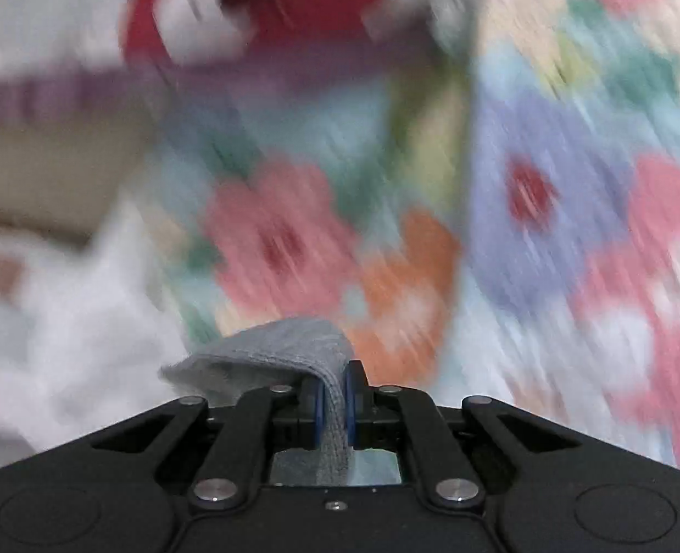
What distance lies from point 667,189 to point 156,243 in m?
0.420

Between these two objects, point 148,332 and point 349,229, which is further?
point 349,229

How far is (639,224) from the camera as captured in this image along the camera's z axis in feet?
0.677

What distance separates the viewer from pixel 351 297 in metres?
0.391

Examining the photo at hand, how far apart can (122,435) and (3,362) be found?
285 millimetres

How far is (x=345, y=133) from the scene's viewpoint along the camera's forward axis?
33.9cm

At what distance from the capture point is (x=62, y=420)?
24.2 centimetres

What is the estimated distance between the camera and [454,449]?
0.228 feet

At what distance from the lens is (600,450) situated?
0.203 feet

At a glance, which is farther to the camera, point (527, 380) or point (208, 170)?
point (208, 170)

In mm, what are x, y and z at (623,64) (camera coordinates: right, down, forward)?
(212, -159, 223)

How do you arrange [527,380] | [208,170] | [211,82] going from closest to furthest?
[527,380], [211,82], [208,170]

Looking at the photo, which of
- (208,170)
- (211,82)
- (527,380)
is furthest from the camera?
(208,170)

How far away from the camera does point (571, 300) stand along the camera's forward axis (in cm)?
23.3

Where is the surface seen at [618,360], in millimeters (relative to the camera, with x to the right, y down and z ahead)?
(165, 49, 199)

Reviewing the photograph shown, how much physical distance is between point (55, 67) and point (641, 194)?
46.0 cm

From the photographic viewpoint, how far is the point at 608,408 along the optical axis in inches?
7.70

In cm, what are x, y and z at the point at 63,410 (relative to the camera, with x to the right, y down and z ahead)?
(-20.9, 10.0, 24.7)

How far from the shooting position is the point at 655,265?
0.193 m

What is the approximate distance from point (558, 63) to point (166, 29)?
0.994 ft

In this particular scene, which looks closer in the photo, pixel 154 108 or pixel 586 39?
pixel 586 39

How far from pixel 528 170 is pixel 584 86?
3.41 inches

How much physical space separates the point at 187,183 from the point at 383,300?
0.213 m
